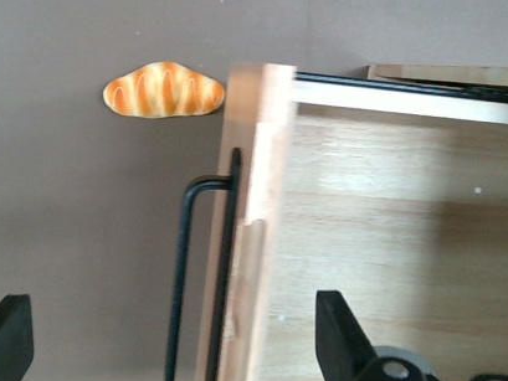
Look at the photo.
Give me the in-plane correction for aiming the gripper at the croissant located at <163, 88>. Left: 0.033m and up: 0.029m.
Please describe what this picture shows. The picture shows an open, light wooden drawer with a black handle, a bread-like item on the grey surface beside it, and black gripper parts at the lower edge.
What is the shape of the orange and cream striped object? An elongated oval with tapered ends
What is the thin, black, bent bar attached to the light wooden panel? A drawer handle
